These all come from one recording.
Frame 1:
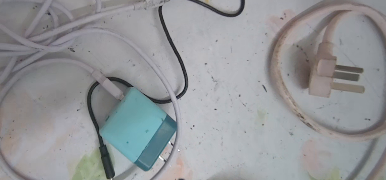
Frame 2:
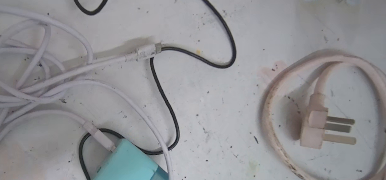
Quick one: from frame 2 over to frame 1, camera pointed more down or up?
down

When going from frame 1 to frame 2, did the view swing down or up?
up

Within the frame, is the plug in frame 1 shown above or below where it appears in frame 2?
above

